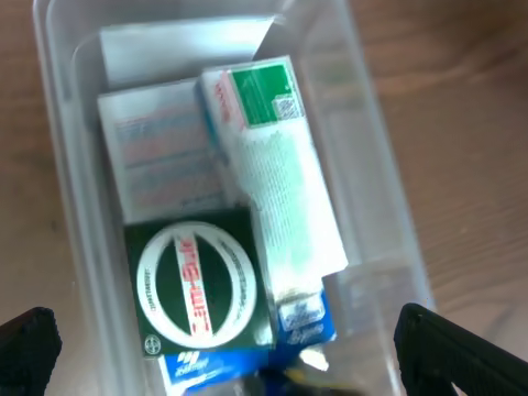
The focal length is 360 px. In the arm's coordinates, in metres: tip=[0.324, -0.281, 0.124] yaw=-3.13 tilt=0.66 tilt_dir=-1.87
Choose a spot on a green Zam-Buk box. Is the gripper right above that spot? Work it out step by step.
Green Zam-Buk box: at (201, 304)
Spot straight below the gripper: (180, 298)
Offset right in the image: about 0.010 m
Offset up in the image: about -0.002 m
Image right, in the arm's axes = (cos(yaw), sin(yaw)) = (cos(-3.13), sin(-3.13)) = (-1.000, -0.012)
Image up, in the arm's axes = (-sin(yaw), cos(yaw)) = (0.012, -1.000)
Move = offset right * image right + offset up * image up = 0.010 * (-1.000, -0.012) + (-0.002) * (0.012, -1.000) = (-0.010, 0.002) m
Target = tip + move = (0.324, -0.281) + (-0.010, 0.002) = (0.314, -0.279) m
Distance to move = sqrt((-0.010)^2 + 0.002^2) = 0.010 m
Lined up (within 0.02 m)? 0.010 < 0.02, so yes
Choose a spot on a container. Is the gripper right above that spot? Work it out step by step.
Container: at (117, 44)
Spot straight below the gripper: (180, 298)
Offset right in the image: about -0.036 m
Offset up in the image: about 0.129 m
Image right, in the arm's axes = (cos(yaw), sin(yaw)) = (cos(-3.13), sin(-3.13)) = (-1.000, -0.012)
Image up, in the arm's axes = (-sin(yaw), cos(yaw)) = (0.012, -1.000)
Move = offset right * image right + offset up * image up = -0.036 * (-1.000, -0.012) + 0.129 * (0.012, -1.000) = (0.038, -0.129) m
Target = tip + move = (0.324, -0.281) + (0.038, -0.129) = (0.362, -0.410) m
Distance to move = sqrt(0.038^2 + (-0.129)^2) = 0.134 m
Lined up (within 0.02 m)? 0.134 >= 0.02, so no
